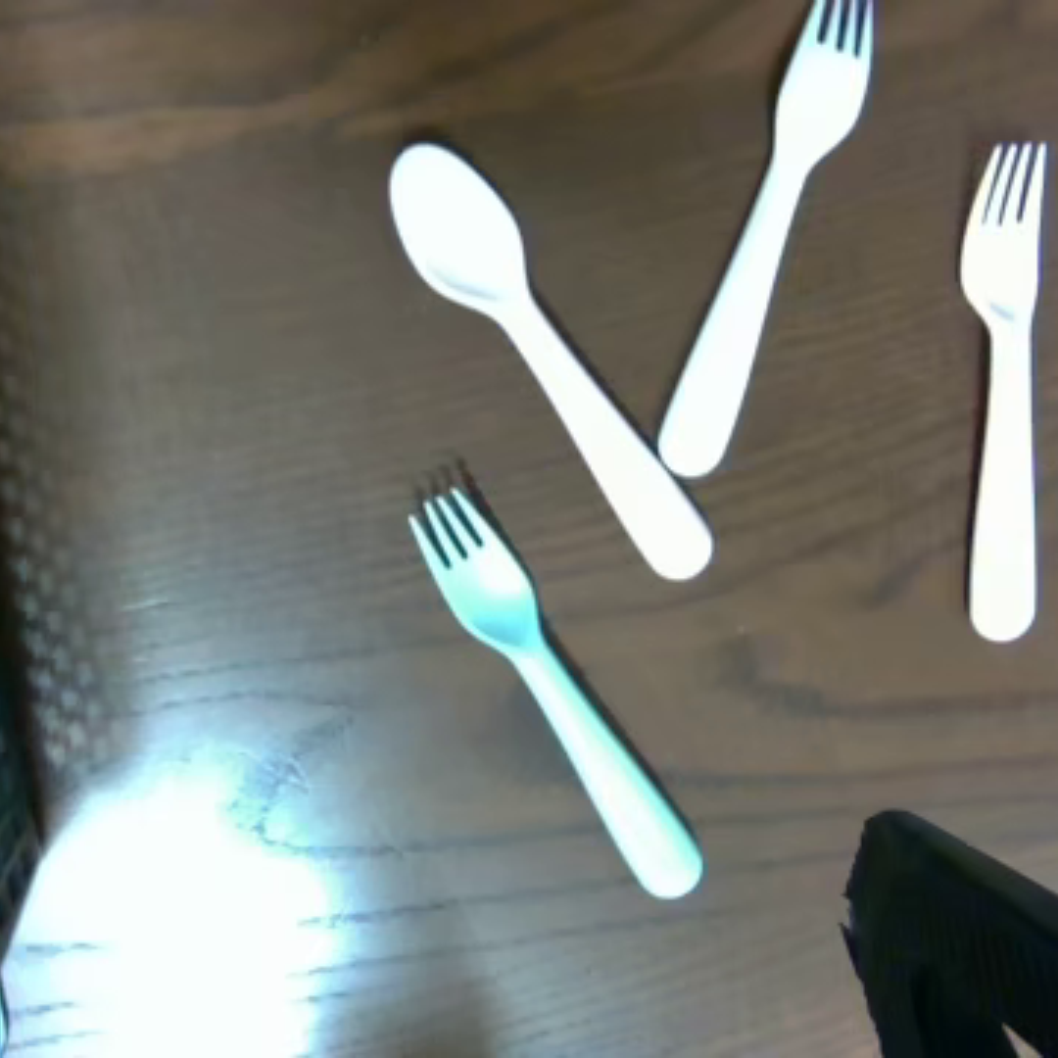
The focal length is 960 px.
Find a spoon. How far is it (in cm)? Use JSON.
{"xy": [456, 230], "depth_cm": 29.1}
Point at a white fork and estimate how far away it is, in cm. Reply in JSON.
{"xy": [1000, 265], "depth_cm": 30.7}
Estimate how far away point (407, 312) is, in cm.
30.0
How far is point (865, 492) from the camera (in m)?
0.315
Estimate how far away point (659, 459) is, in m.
0.308
